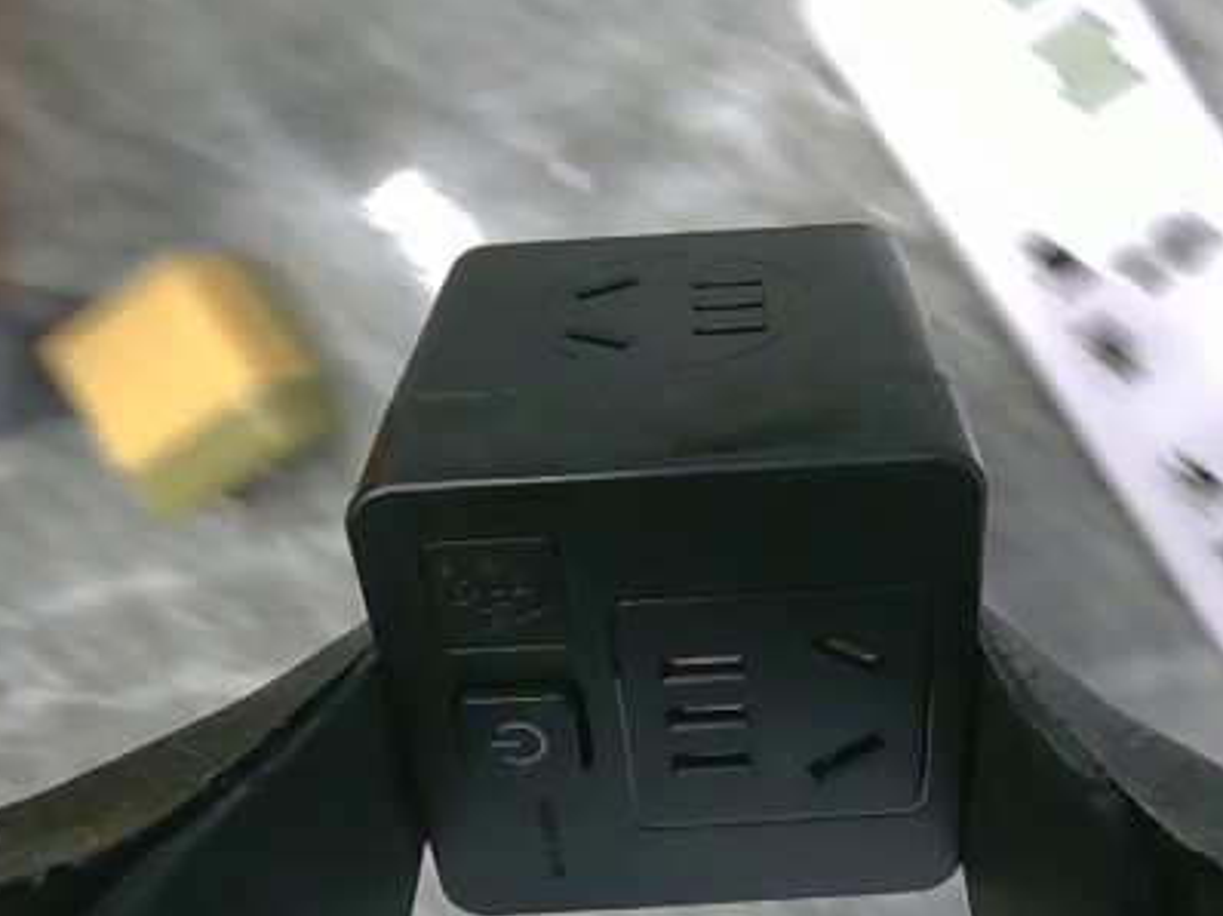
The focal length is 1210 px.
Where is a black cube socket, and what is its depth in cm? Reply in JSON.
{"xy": [668, 511], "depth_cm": 10.9}
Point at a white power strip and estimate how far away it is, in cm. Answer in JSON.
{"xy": [997, 44], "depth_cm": 21.5}
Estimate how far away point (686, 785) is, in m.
0.125
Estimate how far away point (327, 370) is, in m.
0.276
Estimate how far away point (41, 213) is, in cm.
27.6
